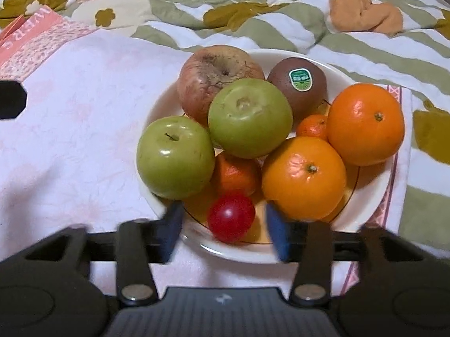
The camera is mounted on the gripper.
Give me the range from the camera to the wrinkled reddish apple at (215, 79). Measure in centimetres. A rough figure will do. In camera coordinates, the wrinkled reddish apple at (215, 79) has a depth of 21 centimetres.
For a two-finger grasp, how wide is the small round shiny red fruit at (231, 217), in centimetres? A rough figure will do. From the image, the width of the small round shiny red fruit at (231, 217) is estimated at 3 centimetres.
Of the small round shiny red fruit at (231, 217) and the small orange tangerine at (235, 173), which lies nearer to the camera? Looking at the small round shiny red fruit at (231, 217) and the small orange tangerine at (235, 173), what sits nearer the lens is the small round shiny red fruit.
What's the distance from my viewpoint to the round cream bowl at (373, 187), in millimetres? Along the camera's viewing axis, the round cream bowl at (373, 187) is 187 millimetres out.
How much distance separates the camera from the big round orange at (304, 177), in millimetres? The range from the camera to the big round orange at (304, 177) is 175 millimetres.
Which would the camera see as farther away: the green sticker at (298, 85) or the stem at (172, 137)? Seen from the camera, of the green sticker at (298, 85) and the stem at (172, 137) the further one is the green sticker.
